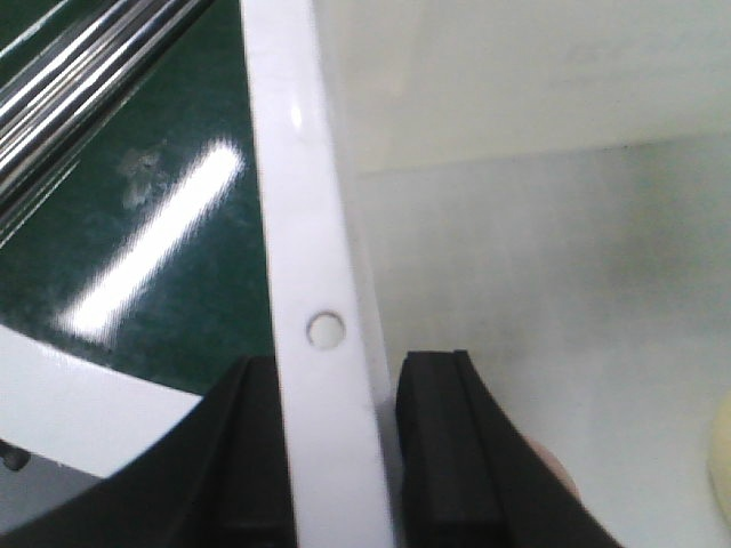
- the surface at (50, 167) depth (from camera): 47.5cm
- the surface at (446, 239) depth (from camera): 34.1cm
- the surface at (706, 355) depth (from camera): 31.9cm
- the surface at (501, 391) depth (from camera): 31.0cm
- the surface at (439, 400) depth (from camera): 9.0cm
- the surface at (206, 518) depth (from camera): 6.9cm
